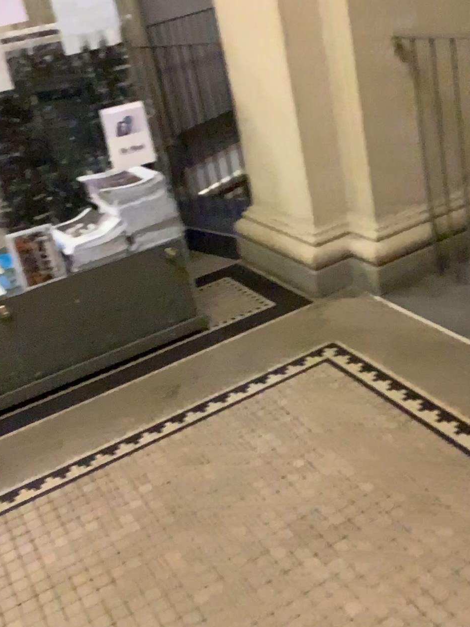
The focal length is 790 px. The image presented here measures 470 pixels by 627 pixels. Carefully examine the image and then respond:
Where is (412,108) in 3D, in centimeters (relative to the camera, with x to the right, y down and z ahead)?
(72, -83, 312)

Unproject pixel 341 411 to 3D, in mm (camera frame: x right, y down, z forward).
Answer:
(339, 310, 2518)

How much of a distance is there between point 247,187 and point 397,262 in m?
0.83

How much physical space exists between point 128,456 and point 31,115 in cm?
120

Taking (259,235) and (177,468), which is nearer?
(177,468)

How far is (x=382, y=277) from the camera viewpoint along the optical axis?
10.7 feet

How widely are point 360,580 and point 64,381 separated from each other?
1.52 metres

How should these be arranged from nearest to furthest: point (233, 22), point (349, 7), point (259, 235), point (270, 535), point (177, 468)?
point (270, 535)
point (177, 468)
point (349, 7)
point (233, 22)
point (259, 235)

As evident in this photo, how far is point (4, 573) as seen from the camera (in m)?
2.17

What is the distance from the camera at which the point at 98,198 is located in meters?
2.99

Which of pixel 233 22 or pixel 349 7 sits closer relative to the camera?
pixel 349 7

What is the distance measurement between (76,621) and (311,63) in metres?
2.12

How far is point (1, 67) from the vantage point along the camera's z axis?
2.61 m

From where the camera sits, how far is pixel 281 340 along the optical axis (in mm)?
3019

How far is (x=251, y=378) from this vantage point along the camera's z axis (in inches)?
111

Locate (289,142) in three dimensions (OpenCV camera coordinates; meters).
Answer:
(0.22, -0.70, 3.17)

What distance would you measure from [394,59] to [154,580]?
2096 mm

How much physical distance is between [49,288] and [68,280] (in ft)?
0.24

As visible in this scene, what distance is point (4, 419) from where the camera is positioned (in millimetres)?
2890

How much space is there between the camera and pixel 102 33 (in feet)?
8.96

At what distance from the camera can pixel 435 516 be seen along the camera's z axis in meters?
2.01

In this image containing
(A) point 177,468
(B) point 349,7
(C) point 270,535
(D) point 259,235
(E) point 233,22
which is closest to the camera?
(C) point 270,535

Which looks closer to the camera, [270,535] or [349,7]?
[270,535]
